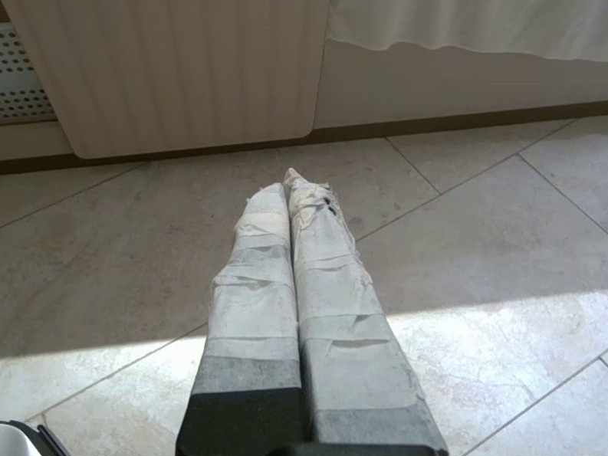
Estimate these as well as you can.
Please verify whether the lens is less than 30 centimetres from the point at [61, 398]. True or false? Answer: False
Checking: how far is the point at [578, 241] from my camera right now? Reply in plain English. Answer: In this image, the depth of the point at [578, 241] is roughly 84.2 centimetres.
How long would a straight line from the point at [428, 233] to the point at [552, 67] be? Reply in plain English. Answer: Measured point to point, the point at [428, 233] and the point at [552, 67] are 34.1 centimetres apart.
Distance between the point at [513, 206] and the point at [553, 227] please
Reply in plain English. Answer: A string stretched from the point at [513, 206] to the point at [553, 227] would measure 6.9 centimetres.
What's the camera's distance to the point at [513, 206]? Reply in plain English. Answer: The point at [513, 206] sits 86.9 centimetres from the camera.
Give me the depth of the point at [553, 227]. Reply in plain English. Answer: The point at [553, 227] lies at roughly 85.2 centimetres from the camera.
The point at [12, 130] is how far from the camera? Reply in plain English. Answer: The scene depth at the point at [12, 130] is 74.8 centimetres.
